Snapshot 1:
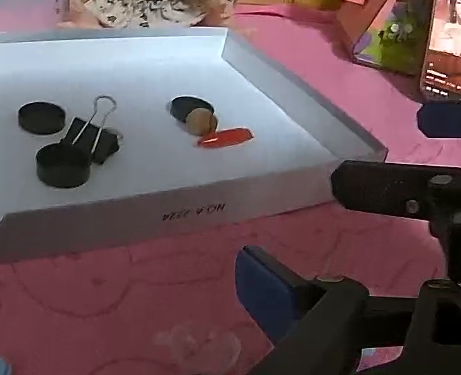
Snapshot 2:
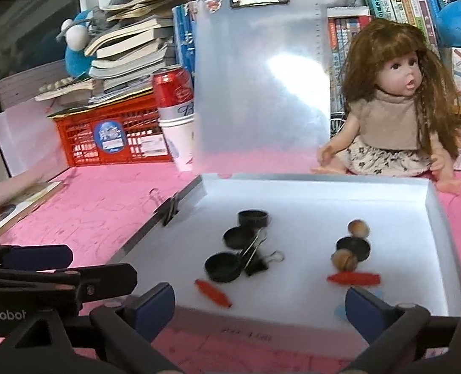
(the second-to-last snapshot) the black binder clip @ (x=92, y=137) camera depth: 31.0 cm
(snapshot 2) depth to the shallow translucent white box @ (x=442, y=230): 24.2 cm
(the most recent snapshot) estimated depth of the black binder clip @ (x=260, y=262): 27.5 cm
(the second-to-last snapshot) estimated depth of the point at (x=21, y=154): 29.7 cm
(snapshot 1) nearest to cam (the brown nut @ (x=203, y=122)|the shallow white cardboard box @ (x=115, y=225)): the shallow white cardboard box
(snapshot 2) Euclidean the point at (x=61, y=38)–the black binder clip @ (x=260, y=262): 68.6 cm
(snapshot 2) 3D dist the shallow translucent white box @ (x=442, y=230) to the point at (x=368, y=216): 9.0 cm
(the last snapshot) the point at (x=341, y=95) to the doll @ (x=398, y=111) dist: 10.2 cm
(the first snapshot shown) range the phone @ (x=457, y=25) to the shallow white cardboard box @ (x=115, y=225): 44.6 cm
